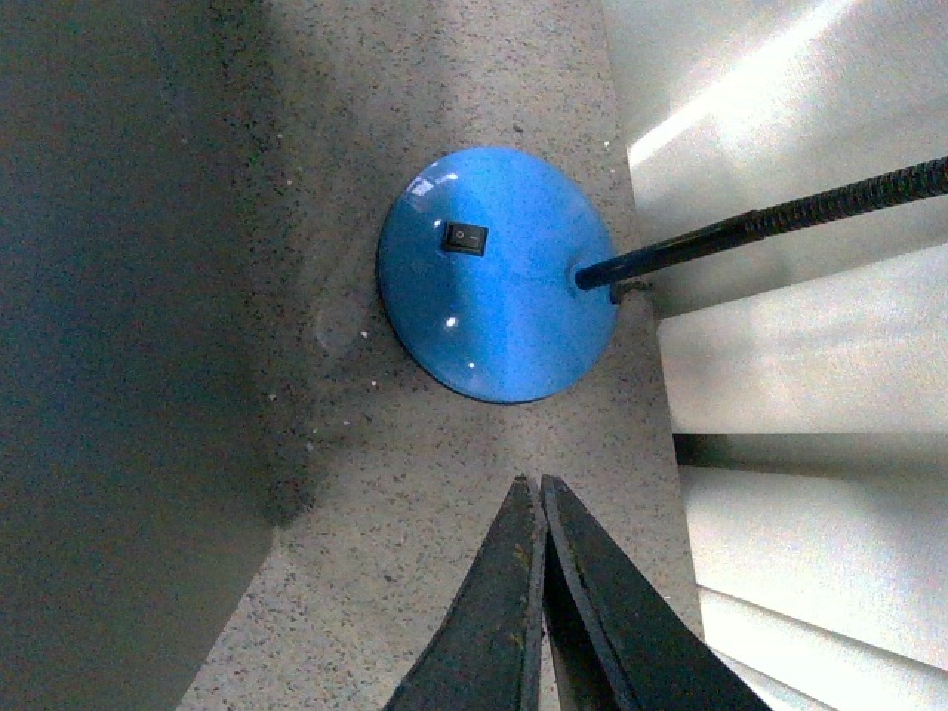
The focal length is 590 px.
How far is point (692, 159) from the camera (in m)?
0.332
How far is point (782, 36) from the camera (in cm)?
26.8
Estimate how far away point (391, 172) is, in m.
0.314
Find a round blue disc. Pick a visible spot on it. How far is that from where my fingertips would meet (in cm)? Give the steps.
Where the fingertips would meet: pixel (521, 494), depth ≈ 10.0 cm
Round blue disc: pixel (489, 236), depth ≈ 30.1 cm
Forward = object depth − fingertip depth = 30.1 − 10.0 = 20.1 cm
Right of the fingertips ≈ 0.0 cm
Down from the fingertips ≈ -8.7 cm
Distance = √(forward² + right² + down²) = √(20.1² + 0.0² + (-8.7)²) = 21.9 cm
